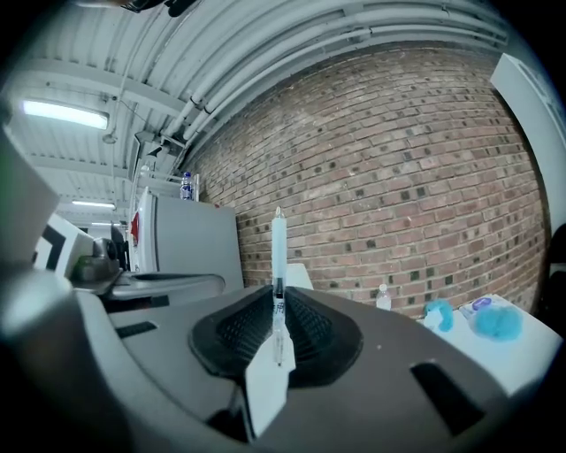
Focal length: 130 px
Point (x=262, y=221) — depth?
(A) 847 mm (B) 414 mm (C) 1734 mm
(A) 847 mm
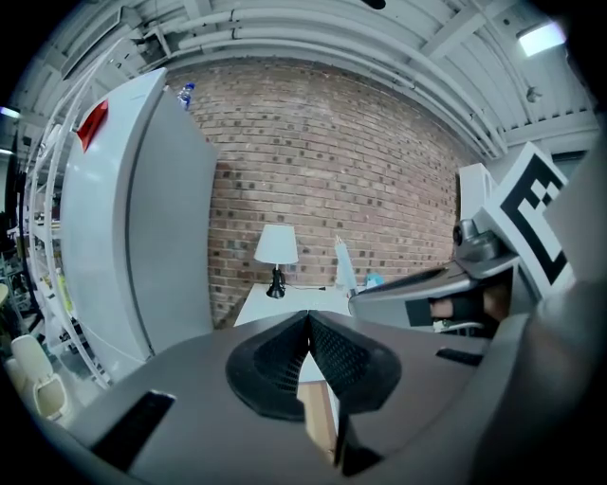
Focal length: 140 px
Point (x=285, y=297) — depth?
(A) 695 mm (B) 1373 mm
(A) 695 mm
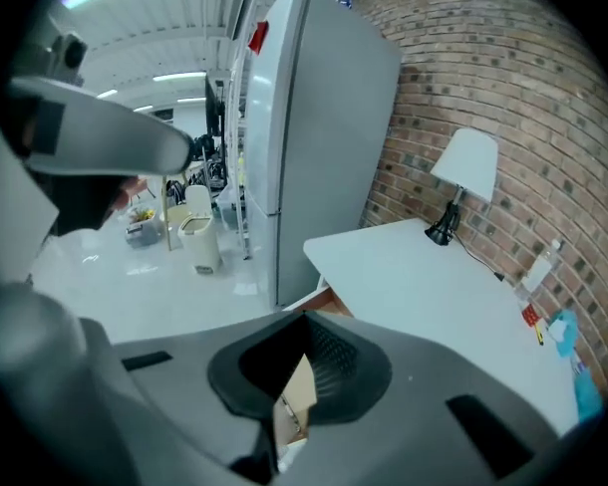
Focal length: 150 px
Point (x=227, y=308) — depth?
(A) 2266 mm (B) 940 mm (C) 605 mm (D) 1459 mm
(B) 940 mm
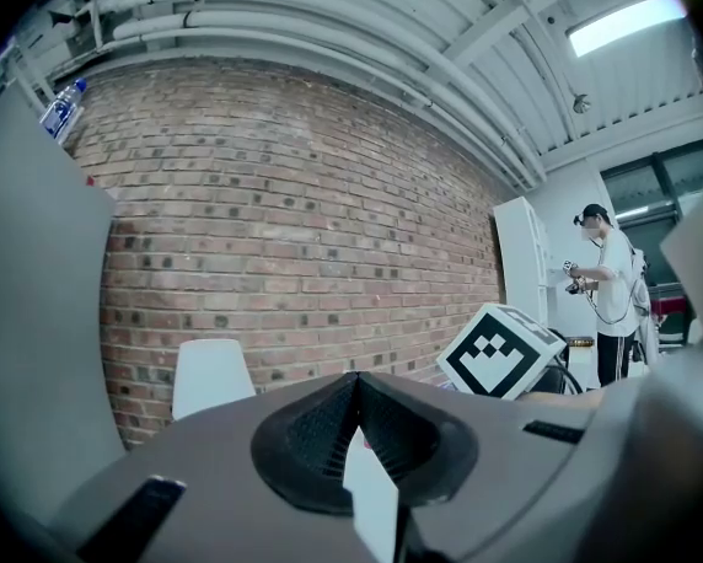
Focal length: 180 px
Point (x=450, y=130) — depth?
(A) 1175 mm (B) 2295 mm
(A) 1175 mm
